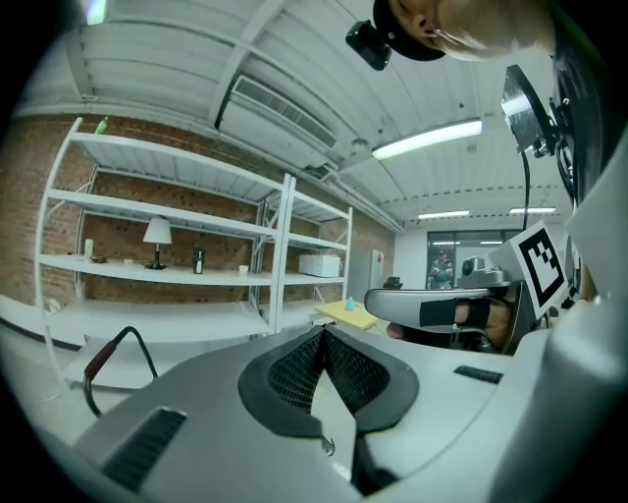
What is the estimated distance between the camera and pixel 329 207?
172.7cm

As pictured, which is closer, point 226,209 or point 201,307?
point 201,307

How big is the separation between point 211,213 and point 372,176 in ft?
8.91

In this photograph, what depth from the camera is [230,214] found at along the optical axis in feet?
5.04

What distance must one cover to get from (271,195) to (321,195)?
1294 millimetres

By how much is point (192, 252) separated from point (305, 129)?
5.884 ft

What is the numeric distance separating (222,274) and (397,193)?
3.63 meters

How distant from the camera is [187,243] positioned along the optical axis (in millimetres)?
1223

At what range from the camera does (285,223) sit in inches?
51.73

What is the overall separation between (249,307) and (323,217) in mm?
1531

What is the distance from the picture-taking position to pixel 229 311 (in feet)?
4.20

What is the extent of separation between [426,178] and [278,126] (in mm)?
2693

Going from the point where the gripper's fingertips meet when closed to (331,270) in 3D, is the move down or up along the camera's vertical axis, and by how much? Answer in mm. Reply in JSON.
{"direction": "down", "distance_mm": 176}

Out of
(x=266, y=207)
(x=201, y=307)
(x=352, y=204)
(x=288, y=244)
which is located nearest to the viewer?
(x=201, y=307)

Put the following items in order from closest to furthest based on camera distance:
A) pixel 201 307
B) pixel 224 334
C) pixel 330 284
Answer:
pixel 224 334
pixel 201 307
pixel 330 284

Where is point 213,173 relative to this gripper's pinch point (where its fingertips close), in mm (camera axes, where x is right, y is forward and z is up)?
(-909, 895, 718)

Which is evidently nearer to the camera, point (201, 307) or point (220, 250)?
point (201, 307)

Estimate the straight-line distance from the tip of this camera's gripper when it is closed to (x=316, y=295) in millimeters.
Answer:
2367

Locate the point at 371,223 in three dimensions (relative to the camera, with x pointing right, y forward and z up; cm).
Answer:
(139.3, 386.1, 77.3)

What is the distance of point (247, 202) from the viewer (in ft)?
5.36

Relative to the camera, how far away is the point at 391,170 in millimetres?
2329

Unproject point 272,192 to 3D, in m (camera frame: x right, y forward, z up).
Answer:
(-0.488, 1.413, 0.613)

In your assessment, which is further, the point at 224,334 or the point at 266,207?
the point at 266,207

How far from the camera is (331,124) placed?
152.9cm

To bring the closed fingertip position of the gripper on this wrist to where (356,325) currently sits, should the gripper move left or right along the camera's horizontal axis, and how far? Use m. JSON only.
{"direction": "right", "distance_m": 0.296}

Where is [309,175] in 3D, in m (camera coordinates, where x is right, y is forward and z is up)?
(-0.164, 2.153, 1.196)

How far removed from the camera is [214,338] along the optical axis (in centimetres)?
87.7
